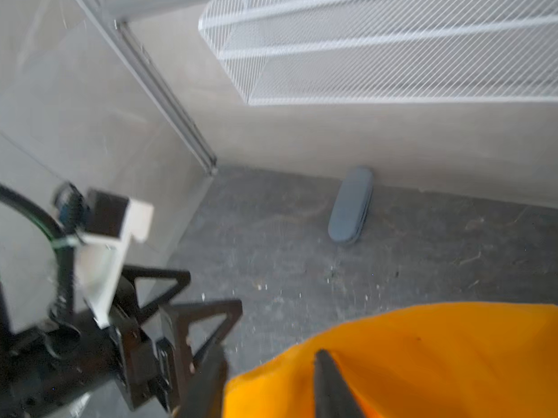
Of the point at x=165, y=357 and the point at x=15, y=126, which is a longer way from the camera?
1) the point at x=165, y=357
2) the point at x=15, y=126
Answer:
2
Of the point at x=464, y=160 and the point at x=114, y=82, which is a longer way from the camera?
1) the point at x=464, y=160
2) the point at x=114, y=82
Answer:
2
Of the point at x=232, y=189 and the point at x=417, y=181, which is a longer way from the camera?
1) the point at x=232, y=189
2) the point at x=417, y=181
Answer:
1
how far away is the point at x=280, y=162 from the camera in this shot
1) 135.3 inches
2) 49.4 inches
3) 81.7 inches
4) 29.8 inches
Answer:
4
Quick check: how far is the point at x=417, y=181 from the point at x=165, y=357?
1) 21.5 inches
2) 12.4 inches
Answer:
1
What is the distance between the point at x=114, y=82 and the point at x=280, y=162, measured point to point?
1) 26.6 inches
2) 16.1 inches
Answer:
2
